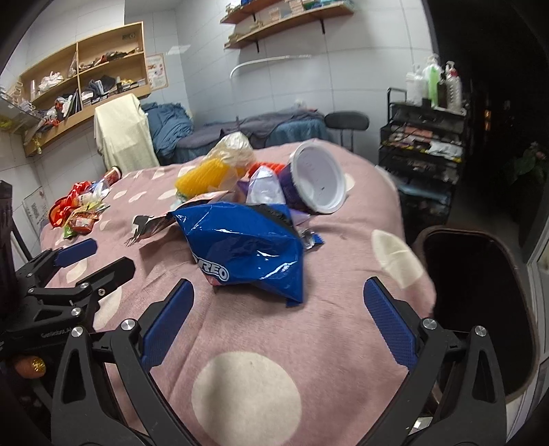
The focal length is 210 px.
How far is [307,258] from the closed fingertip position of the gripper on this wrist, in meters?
0.07

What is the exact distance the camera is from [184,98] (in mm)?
2556

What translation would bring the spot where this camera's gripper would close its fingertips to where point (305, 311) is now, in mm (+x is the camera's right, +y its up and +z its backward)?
(19, -29, -14)

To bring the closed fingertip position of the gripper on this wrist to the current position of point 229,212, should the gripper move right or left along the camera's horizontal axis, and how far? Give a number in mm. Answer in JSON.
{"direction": "left", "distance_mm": 35}

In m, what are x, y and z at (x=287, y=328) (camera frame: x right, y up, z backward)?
(0.006, -0.074, -0.132)

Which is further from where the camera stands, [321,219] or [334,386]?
[321,219]

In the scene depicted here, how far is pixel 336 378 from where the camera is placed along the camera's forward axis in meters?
0.10

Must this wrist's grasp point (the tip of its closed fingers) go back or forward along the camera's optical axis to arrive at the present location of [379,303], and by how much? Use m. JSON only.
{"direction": "back", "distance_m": 0.040}

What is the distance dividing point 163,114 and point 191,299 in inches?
107.55

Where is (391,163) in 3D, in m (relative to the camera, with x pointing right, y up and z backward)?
(0.424, 0.219, -0.693)

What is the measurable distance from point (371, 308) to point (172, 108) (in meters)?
2.94

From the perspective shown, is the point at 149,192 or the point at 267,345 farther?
the point at 149,192

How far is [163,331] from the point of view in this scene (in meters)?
0.07

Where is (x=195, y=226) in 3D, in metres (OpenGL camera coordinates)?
(-0.053, -0.003, -0.129)

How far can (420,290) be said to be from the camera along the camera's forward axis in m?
0.16

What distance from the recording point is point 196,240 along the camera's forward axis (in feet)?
0.42

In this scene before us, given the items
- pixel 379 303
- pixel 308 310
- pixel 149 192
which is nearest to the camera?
pixel 379 303

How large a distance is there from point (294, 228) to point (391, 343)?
112mm

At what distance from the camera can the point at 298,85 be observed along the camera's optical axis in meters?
1.42

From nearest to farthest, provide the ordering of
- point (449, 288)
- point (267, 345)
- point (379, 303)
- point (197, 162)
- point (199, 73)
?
point (379, 303) < point (267, 345) < point (449, 288) < point (197, 162) < point (199, 73)

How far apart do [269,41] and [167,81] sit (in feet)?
6.16

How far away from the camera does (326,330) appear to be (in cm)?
12.8

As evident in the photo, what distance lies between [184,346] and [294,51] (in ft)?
5.97

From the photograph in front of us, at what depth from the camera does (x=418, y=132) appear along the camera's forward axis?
604 millimetres

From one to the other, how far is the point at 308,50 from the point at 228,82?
1.08 meters

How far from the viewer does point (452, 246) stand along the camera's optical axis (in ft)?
0.91
